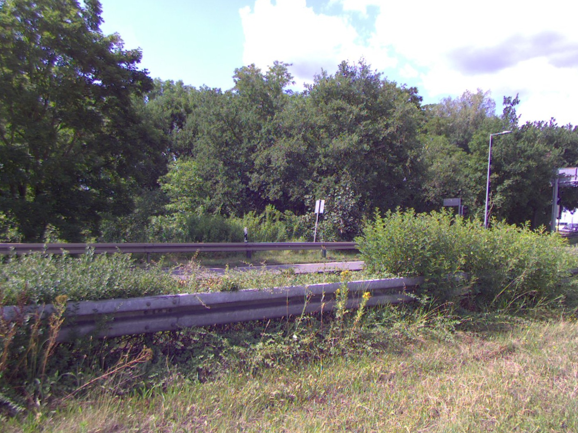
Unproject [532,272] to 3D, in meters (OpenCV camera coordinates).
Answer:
(3.64, 0.81, 6.47)

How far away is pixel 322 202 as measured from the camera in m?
21.8

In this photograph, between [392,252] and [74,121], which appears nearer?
[392,252]

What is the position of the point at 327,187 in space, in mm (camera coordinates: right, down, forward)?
(2032, -1502, 22722)

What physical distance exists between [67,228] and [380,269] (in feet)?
44.0

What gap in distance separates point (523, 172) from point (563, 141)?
39.7 ft

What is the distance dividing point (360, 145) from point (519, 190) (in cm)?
2158

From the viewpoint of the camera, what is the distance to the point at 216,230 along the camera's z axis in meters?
18.1

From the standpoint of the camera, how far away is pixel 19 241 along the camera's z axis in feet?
47.1

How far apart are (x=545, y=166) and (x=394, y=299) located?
4017cm

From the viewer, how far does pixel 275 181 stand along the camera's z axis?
24.6 metres

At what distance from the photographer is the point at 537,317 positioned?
232 inches

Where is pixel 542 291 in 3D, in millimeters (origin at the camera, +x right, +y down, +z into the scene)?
(3742, 1071, 6374)

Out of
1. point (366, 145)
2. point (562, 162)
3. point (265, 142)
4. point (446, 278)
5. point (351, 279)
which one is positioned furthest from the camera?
point (562, 162)

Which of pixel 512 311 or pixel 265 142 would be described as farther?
pixel 265 142

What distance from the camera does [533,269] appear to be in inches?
250

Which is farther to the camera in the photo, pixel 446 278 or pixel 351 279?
pixel 446 278

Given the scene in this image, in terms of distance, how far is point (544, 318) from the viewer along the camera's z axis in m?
5.77

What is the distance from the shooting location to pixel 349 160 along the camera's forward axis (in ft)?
78.5

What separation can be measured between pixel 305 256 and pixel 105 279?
14.7 metres

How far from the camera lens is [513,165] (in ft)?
115

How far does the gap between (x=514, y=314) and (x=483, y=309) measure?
65 cm

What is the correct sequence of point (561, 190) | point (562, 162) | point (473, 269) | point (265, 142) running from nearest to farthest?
point (473, 269)
point (265, 142)
point (562, 162)
point (561, 190)
